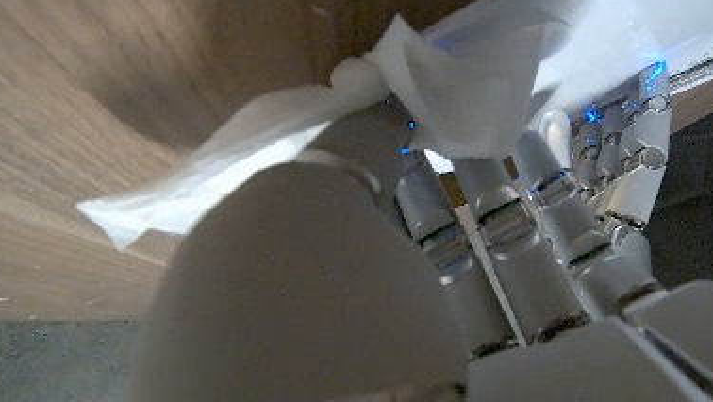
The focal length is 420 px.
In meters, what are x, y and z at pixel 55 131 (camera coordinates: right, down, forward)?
(-0.075, -0.016, 0.126)

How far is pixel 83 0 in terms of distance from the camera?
9.1 centimetres

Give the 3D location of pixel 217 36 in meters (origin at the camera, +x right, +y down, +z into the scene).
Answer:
(-0.030, -0.034, 0.107)

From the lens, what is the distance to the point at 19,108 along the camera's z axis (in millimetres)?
114

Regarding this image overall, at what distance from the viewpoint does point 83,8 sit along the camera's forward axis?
0.09 m

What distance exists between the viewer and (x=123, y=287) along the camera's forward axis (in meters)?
0.30

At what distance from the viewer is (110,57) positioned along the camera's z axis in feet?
0.35

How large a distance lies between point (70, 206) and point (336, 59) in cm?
11.0

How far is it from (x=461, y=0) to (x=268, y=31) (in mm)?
50

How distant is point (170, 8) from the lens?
0.318ft

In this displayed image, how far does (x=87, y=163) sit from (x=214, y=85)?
5.0 centimetres

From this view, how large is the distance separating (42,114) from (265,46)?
0.179 feet

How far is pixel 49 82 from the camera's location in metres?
0.11

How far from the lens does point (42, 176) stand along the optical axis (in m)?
0.14

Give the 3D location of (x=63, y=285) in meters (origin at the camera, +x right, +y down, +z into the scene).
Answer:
(-0.155, 0.044, 0.256)

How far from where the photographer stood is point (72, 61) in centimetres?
10.4
